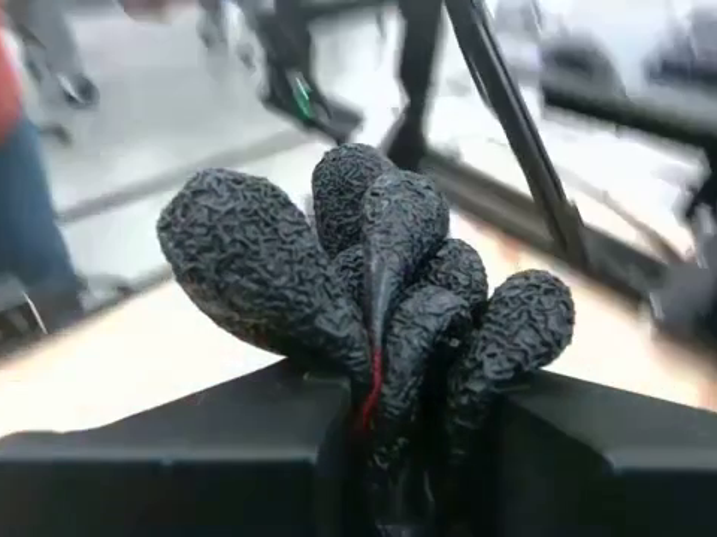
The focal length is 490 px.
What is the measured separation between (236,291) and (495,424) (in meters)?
0.040

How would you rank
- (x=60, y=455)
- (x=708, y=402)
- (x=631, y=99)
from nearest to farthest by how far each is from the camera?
(x=60, y=455) < (x=708, y=402) < (x=631, y=99)

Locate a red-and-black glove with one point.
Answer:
(354, 254)

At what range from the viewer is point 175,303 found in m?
0.409

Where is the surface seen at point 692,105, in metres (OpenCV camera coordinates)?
(0.445, -0.218, 0.662)

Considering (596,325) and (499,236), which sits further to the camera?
(499,236)

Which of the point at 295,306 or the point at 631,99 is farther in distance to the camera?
the point at 631,99

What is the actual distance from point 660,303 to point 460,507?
0.423 meters

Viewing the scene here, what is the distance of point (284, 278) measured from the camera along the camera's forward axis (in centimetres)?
6.9

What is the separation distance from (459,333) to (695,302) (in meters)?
0.431

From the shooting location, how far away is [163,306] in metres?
0.406

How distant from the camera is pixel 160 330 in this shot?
38.6 cm

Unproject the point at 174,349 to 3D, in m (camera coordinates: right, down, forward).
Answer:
(-0.144, 0.063, 0.371)

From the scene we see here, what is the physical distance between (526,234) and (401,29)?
0.801 ft

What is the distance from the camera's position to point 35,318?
0.350 m

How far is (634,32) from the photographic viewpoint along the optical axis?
856 mm

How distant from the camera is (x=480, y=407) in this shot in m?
0.068

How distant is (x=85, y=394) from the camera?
1.098ft
